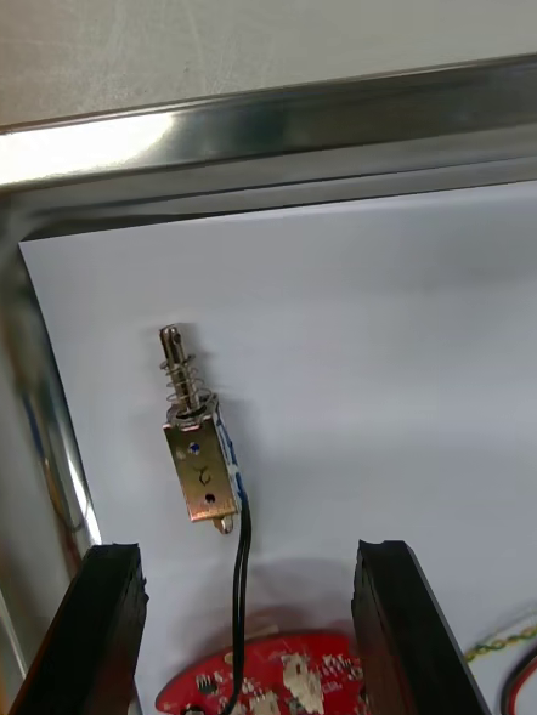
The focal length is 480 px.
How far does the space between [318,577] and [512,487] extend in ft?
0.215

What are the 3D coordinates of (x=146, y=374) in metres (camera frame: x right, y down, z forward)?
(-0.034, 0.005, 0.131)

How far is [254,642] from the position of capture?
146 mm

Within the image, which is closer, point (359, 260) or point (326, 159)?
point (326, 159)

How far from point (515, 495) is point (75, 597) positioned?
12.5 cm

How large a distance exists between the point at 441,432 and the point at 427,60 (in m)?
0.098

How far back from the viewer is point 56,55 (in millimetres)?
108

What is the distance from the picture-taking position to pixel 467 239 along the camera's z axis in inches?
4.84

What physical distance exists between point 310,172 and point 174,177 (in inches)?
1.17

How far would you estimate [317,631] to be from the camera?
0.481ft

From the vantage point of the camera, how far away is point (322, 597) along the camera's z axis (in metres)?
0.158

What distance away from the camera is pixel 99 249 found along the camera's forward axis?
119 millimetres

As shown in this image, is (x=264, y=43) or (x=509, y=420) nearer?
(x=264, y=43)

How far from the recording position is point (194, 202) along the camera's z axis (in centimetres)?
11.3

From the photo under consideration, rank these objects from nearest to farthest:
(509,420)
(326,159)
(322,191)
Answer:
(326,159), (322,191), (509,420)

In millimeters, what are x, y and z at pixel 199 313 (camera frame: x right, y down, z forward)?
(-18, -12, 126)

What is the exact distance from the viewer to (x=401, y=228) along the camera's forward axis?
121mm
